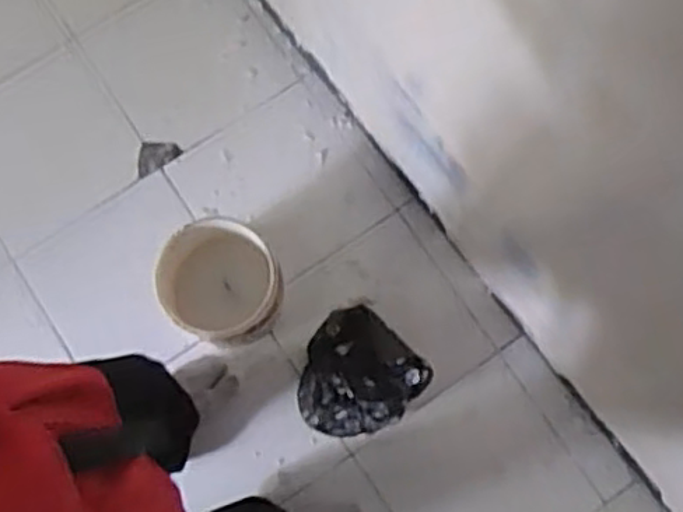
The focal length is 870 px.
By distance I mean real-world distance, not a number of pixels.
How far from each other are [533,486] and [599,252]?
635mm

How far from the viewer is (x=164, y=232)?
5.154 feet

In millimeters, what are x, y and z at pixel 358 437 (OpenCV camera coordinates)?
(29, 305, 1463)

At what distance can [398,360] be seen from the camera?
1.385 metres

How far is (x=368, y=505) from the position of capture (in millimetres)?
1456

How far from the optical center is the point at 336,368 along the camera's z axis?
1436mm

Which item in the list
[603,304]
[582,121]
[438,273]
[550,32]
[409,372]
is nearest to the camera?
[550,32]

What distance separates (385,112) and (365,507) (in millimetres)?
665

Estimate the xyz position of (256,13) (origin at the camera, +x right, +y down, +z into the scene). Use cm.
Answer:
(-15.8, -45.3, 162.0)

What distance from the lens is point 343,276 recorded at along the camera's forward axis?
1498 mm

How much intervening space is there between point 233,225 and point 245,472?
409mm

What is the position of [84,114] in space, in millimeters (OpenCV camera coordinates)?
(-500, -277, 1695)

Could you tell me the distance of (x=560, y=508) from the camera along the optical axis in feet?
4.774

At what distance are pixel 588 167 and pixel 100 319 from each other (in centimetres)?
97.5

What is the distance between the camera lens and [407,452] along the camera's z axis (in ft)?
4.856

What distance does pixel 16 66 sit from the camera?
5.529 feet

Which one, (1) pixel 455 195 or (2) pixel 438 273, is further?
(2) pixel 438 273

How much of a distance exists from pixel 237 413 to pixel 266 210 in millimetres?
374

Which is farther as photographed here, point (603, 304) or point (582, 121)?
point (603, 304)

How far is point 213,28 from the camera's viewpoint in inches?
65.31

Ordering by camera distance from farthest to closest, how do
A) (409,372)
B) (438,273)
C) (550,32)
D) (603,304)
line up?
(438,273) → (409,372) → (603,304) → (550,32)

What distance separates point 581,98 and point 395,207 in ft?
2.579

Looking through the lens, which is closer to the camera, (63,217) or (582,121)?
(582,121)
